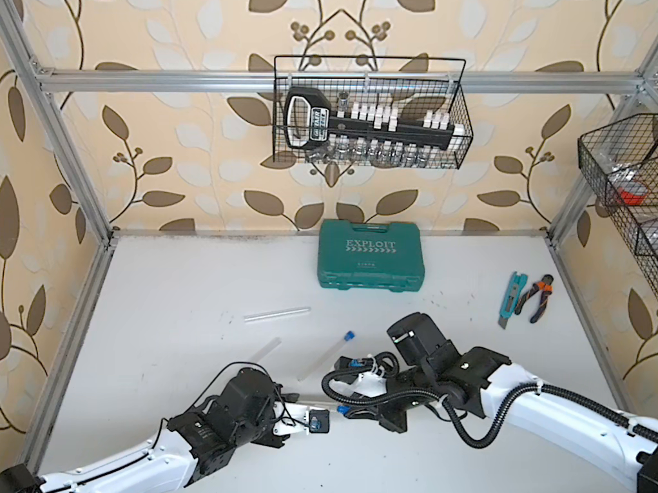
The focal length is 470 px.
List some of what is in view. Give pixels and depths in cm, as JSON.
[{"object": "teal utility knife", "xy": [515, 285], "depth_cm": 111.2}, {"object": "green plastic tool case", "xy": [397, 263], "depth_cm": 111.0}]
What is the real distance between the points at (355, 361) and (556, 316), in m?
0.632
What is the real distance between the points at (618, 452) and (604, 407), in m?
0.047
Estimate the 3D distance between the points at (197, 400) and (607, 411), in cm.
51.4
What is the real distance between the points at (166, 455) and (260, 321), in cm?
51.7
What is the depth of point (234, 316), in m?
1.070
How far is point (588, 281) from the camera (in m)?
1.176
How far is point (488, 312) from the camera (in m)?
1.070
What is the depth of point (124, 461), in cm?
52.6
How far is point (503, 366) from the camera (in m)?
0.593
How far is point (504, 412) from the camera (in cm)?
54.1
